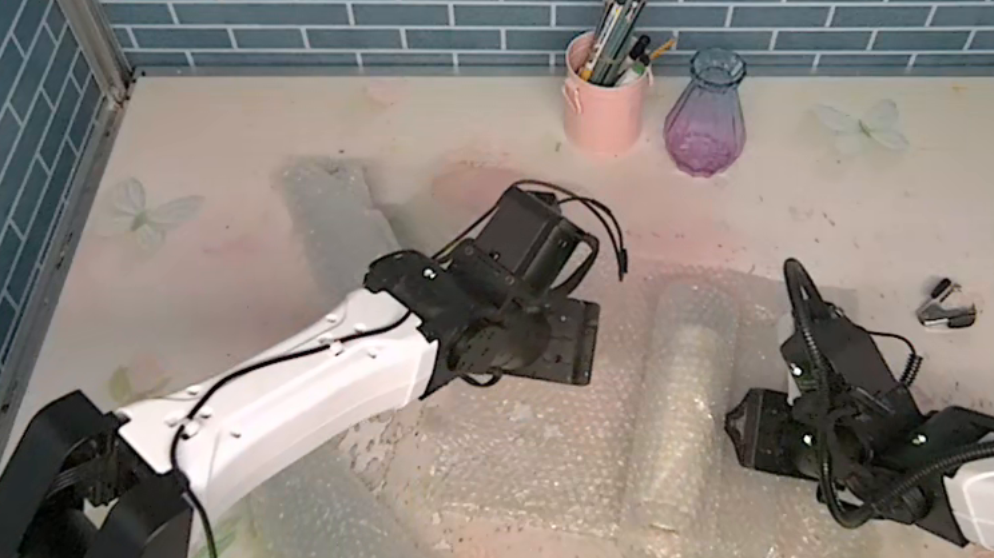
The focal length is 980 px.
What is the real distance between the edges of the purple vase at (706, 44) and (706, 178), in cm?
15.2
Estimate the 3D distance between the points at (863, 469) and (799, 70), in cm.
68.8
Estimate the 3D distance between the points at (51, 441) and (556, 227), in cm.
33.6
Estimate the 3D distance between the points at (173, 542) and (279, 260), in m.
0.637
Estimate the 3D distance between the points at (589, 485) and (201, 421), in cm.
49.8
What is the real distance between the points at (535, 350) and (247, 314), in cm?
41.1
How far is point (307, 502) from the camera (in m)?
0.813
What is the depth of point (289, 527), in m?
0.812
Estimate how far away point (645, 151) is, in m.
1.160
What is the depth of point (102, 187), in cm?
113.3
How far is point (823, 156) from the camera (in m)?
1.161
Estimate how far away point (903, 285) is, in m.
1.037
